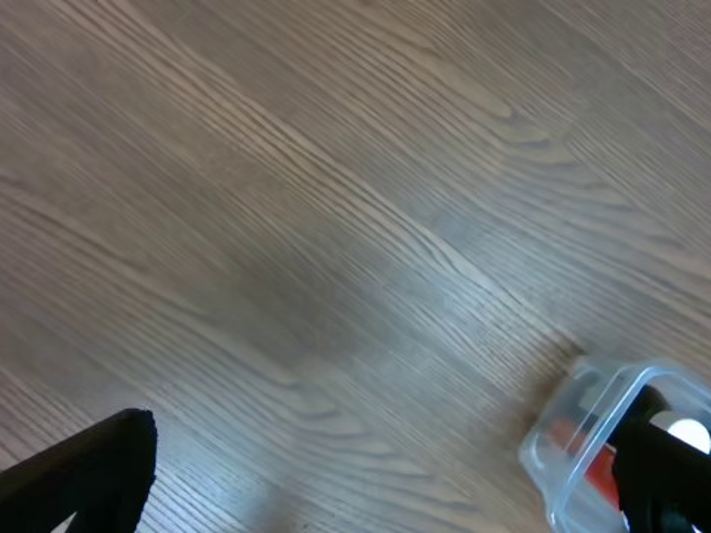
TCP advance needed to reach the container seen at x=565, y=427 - 23.3 centimetres
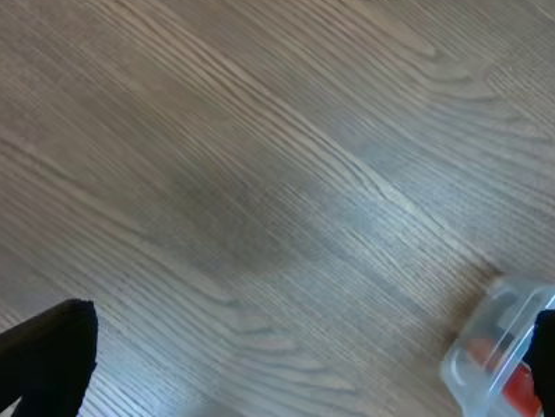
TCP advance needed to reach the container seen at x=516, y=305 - 24.0 centimetres
